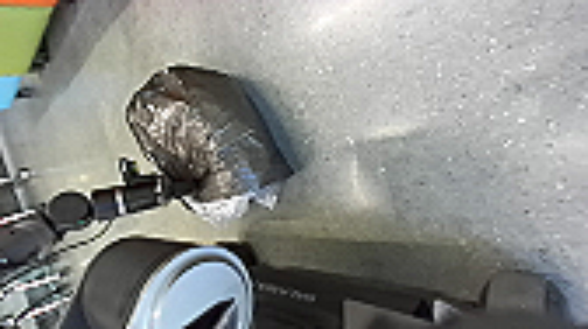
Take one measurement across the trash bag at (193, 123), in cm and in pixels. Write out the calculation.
Real size ≈ 28.3 cm
Opposite edges: (162, 75), (247, 203)
Apparent size = √((247 − 162)² + (203 − 75)²) = 154 px
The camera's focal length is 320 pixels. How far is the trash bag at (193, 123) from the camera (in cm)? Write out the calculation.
Distance = focal length × real size ÷ apparent size = 320 × 28.3 ÷ 154 = 58.8 cm
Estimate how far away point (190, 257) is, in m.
0.314
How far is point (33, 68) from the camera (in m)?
1.407
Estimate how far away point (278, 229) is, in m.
0.695
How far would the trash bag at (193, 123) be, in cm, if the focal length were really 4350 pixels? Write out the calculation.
Distance = focal length × real size ÷ apparent size = 4350 × 28.3 ÷ 154 = 799.4 cm
